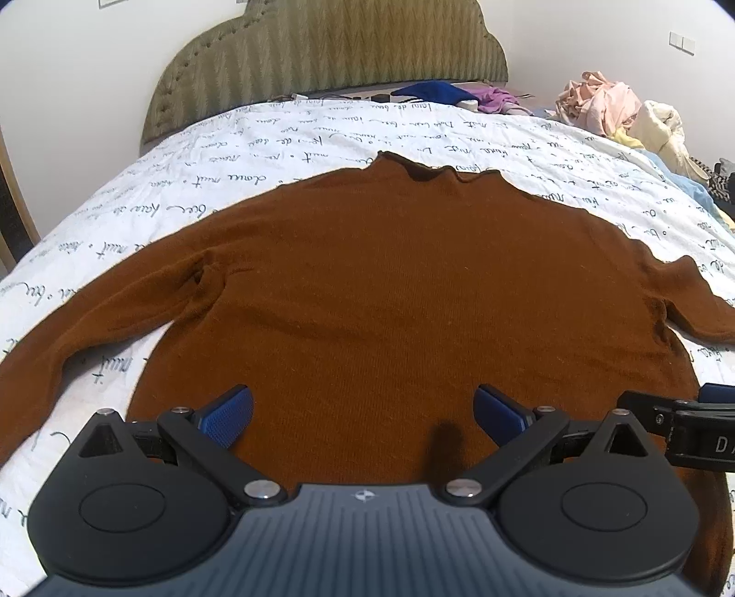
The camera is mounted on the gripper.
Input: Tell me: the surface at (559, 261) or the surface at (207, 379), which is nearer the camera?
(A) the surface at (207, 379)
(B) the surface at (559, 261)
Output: (A)
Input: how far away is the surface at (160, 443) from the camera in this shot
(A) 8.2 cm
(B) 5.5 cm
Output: (A)
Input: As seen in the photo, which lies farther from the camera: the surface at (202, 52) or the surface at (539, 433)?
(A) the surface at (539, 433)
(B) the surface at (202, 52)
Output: (B)
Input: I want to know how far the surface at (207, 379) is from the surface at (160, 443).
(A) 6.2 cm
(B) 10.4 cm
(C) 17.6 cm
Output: (B)
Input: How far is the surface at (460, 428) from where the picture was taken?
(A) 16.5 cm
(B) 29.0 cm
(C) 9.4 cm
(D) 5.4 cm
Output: (A)
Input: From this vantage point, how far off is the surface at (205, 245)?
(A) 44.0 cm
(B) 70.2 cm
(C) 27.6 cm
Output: (C)
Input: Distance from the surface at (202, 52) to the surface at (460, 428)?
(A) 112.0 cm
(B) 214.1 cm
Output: (A)
